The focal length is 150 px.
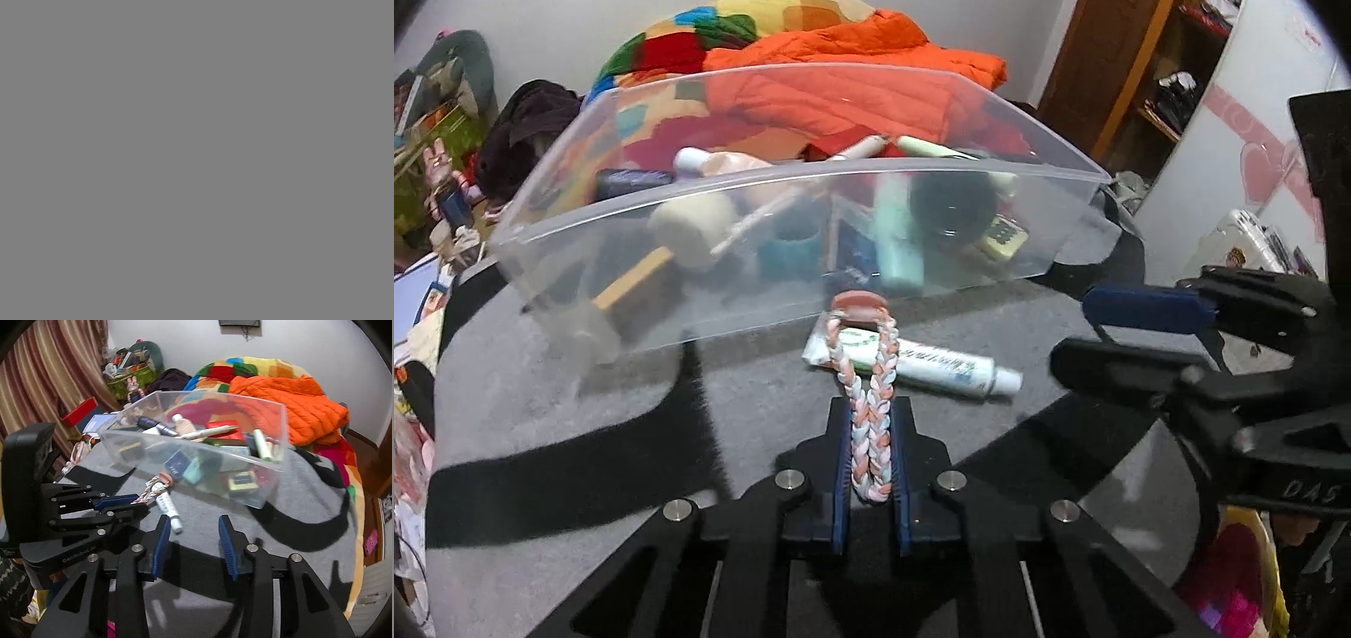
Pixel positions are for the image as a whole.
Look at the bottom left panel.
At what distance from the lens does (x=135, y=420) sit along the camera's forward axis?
0.848ft

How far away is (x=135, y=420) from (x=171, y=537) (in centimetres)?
22.5

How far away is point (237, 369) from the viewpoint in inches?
24.32

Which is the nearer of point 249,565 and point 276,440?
point 249,565

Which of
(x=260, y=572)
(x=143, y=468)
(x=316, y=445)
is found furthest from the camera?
(x=316, y=445)

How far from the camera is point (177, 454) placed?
15.5 cm

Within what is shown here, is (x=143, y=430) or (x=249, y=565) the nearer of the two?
(x=249, y=565)

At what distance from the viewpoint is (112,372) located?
1.33m

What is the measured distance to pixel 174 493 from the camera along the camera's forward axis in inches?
7.57

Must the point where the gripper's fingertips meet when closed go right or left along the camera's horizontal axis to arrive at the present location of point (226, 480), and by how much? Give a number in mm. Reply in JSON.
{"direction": "right", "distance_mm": 34}

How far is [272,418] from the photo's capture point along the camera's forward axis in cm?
21.4

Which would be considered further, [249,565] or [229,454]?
[229,454]

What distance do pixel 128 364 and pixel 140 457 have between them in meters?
1.86

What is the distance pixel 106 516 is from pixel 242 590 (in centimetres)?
14.6

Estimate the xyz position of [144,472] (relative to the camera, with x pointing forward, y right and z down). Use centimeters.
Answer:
(22.5, -7.4, -1.5)

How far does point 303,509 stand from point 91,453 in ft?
1.36

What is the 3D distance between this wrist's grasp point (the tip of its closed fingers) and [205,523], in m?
0.04

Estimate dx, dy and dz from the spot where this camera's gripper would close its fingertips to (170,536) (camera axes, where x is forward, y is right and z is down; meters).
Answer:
(0.025, -0.025, 0.022)

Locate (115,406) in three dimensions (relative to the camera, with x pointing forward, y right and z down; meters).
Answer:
(1.580, -0.997, -0.968)

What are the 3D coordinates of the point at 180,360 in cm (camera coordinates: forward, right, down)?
(134.7, -14.2, -143.3)

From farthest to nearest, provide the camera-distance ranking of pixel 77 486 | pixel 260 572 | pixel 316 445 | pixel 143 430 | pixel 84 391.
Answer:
pixel 84 391 → pixel 316 445 → pixel 143 430 → pixel 77 486 → pixel 260 572

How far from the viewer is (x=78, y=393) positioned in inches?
43.63

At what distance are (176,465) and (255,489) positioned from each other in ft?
0.30

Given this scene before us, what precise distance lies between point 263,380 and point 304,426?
253mm

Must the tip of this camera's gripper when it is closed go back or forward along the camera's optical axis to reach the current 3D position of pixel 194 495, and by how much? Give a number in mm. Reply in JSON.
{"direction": "forward", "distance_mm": 57}

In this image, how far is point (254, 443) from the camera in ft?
0.78

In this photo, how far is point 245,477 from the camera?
0.441 feet
